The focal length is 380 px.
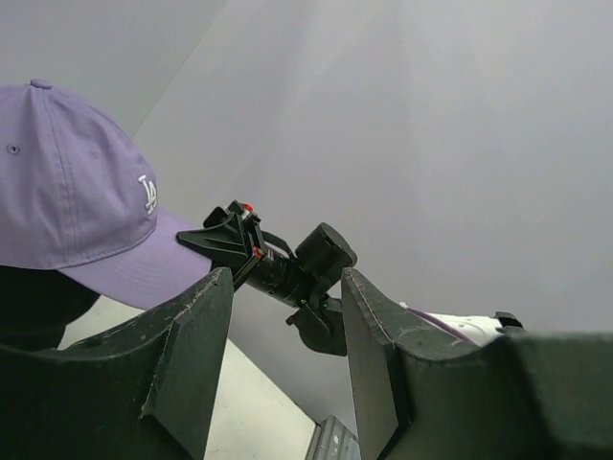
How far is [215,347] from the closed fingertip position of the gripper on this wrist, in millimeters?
40

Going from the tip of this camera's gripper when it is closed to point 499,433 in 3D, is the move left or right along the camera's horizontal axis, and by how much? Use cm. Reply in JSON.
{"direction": "right", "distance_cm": 2.5}

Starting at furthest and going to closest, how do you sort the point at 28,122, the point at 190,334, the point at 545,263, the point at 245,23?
the point at 245,23, the point at 545,263, the point at 28,122, the point at 190,334

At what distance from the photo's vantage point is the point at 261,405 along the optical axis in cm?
69.8

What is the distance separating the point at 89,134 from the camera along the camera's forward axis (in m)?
0.310

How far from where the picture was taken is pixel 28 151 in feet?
0.924

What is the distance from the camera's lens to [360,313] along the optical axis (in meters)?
0.098

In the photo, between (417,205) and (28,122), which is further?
(417,205)

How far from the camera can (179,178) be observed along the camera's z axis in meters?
0.825

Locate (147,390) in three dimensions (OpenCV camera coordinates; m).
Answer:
(-0.029, 0.029, 0.070)

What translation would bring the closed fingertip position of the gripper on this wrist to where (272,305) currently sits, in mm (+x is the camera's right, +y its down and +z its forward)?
(-53, 138, 665)

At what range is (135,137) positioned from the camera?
2.755ft

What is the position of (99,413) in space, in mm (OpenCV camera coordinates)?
(-31, 28, 58)

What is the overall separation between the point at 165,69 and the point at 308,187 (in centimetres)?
38.1

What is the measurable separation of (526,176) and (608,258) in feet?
0.648

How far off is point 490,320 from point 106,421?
490 millimetres

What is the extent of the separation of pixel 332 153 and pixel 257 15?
31.2 centimetres

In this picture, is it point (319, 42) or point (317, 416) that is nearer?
point (319, 42)

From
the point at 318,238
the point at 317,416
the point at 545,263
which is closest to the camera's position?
the point at 318,238

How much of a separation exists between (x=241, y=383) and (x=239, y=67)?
62.3 cm

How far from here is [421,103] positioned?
0.686 meters

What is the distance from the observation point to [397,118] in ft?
2.293

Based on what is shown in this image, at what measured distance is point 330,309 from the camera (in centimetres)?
48.0

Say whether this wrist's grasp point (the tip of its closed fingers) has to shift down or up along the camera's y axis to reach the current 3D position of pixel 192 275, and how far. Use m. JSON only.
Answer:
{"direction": "down", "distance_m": 0.026}

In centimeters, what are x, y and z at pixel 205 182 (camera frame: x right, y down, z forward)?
(-20.3, -11.0, 81.1)

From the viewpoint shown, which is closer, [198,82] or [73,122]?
[73,122]

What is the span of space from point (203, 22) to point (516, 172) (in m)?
0.664
